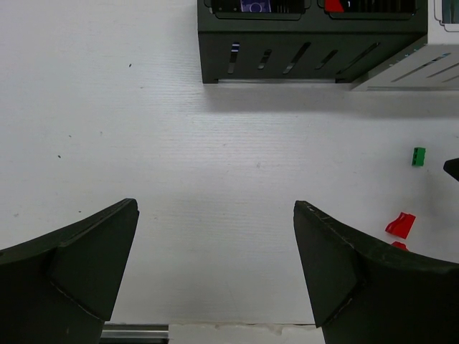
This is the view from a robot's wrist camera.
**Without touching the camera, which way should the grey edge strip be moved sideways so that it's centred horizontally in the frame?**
right

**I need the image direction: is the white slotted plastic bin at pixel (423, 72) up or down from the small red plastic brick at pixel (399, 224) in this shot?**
up

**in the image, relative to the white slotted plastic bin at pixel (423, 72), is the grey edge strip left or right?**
left

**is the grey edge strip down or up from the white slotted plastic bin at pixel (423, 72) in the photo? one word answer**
down

